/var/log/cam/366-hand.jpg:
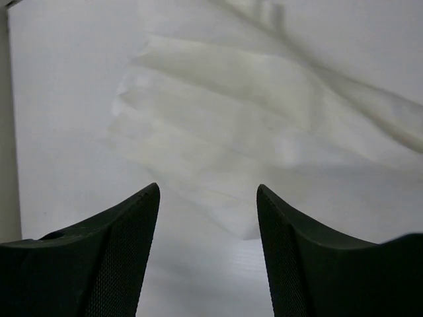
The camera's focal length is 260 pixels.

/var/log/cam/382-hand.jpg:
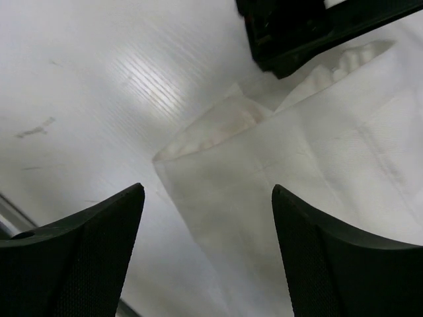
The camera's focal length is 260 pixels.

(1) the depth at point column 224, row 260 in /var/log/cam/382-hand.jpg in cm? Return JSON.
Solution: {"estimate_cm": 25.3}
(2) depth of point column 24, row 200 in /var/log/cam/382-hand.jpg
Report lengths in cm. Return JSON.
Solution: {"estimate_cm": 25.3}
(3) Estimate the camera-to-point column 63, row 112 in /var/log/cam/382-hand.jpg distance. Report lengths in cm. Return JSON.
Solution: {"estimate_cm": 25.6}
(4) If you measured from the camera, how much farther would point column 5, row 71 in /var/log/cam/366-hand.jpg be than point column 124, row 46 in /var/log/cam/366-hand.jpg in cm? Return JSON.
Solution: {"estimate_cm": 20.4}
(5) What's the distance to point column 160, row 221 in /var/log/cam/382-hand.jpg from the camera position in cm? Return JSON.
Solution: {"estimate_cm": 25.3}
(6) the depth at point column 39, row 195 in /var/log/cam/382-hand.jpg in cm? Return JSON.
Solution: {"estimate_cm": 25.4}
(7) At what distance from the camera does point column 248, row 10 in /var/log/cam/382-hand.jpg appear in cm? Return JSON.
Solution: {"estimate_cm": 16.3}
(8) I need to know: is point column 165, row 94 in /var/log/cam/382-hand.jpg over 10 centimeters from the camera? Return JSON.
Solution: {"estimate": true}
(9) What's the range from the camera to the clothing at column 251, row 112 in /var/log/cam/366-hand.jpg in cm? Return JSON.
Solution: {"estimate_cm": 30.4}
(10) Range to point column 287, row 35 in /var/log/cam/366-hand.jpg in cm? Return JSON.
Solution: {"estimate_cm": 28.1}
